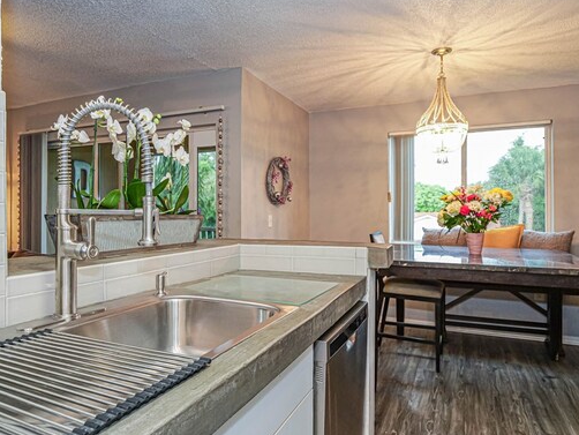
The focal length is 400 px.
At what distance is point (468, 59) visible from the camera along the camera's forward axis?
10.4 ft

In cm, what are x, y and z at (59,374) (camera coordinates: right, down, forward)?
(-39, 27, 67)

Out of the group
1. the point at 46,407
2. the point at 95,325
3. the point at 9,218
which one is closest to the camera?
the point at 46,407

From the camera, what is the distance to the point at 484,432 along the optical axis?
222cm

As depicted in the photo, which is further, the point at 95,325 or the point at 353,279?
the point at 353,279

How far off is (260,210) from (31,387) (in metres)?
2.98

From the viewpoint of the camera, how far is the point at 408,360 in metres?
3.23

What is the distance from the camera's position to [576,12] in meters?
2.44

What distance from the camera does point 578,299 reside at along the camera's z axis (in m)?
3.76

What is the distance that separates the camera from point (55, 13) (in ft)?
7.80

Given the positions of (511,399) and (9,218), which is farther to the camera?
(9,218)

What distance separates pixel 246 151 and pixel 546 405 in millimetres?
2719

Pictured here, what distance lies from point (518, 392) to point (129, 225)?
2.69m

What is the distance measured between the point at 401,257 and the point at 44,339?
2.36 metres

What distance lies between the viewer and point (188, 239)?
1.75m

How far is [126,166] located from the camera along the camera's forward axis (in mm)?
1509

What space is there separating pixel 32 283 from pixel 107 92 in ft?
11.0

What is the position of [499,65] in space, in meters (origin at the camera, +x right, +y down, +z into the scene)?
(1.70, -1.24, 3.29)

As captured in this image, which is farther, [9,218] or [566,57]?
[9,218]

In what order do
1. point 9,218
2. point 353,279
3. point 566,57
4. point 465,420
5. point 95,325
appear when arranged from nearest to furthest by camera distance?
point 95,325, point 353,279, point 465,420, point 566,57, point 9,218

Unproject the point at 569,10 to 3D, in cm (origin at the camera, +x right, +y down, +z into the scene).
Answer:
(166, -123, 242)

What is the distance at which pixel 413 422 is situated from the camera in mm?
2302

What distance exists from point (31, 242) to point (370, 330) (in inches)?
164
